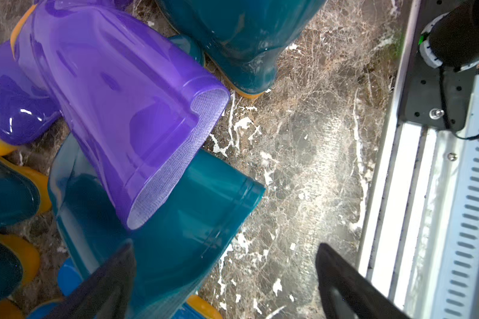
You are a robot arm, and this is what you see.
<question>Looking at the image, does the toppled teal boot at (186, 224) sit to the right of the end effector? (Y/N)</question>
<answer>N</answer>
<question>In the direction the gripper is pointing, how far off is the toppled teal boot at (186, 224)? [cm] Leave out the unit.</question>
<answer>7.2</answer>
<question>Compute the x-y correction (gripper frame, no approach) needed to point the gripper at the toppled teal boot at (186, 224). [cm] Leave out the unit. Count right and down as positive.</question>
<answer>-3.5, 6.3</answer>
